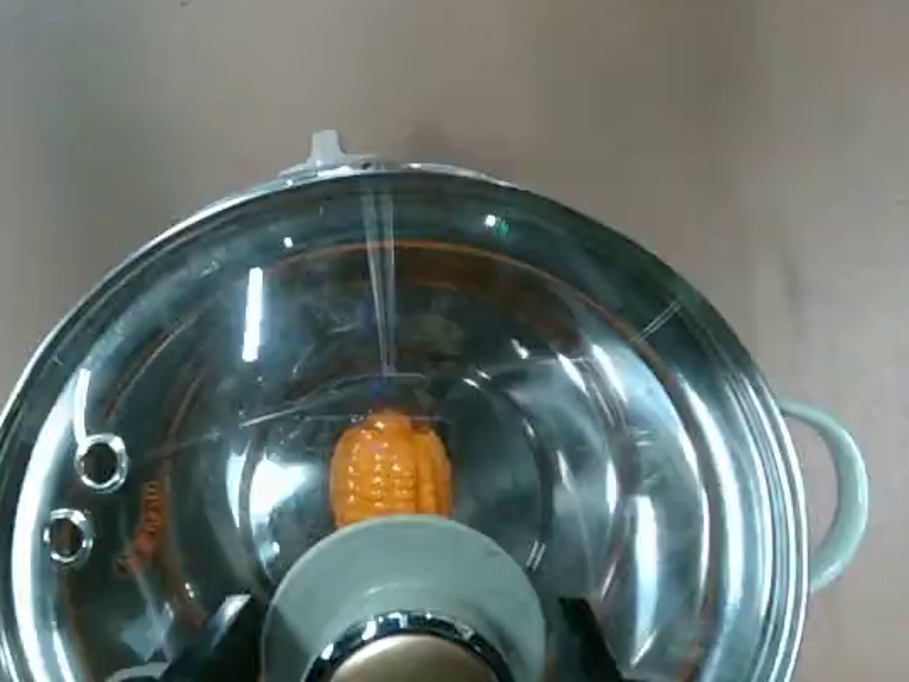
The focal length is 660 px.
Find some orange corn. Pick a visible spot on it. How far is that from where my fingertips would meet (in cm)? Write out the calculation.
Where the fingertips would meet: pixel (409, 620), depth: about 15.6 cm
Orange corn: pixel (391, 467), depth: about 23.2 cm
Ahead = object depth - fingertip depth = 23.2 - 15.6 = 7.6 cm
Right of the fingertips: about -1.0 cm
Down from the fingertips: about -3.0 cm
Straight-line distance = sqrt(ahead^2 + right^2 + down^2) = sqrt(7.6^2 + (-1.0)^2 + (-3.0)^2) = 8.2 cm
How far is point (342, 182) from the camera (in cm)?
17.3
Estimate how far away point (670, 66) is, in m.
0.31
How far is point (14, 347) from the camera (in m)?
0.30
